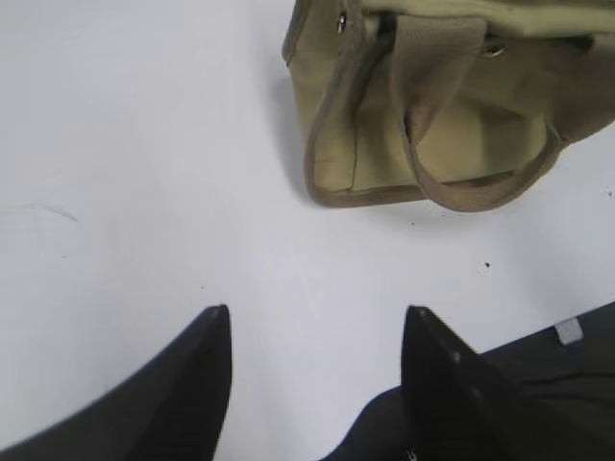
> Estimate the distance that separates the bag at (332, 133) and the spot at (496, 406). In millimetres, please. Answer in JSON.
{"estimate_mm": 276}
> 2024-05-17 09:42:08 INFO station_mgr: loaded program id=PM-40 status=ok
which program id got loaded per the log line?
PM-40
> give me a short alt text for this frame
Wrist view of a fabric item on a white surface
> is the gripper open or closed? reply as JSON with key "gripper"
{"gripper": "open"}
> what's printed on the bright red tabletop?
The surface is white, not red, with no visible print
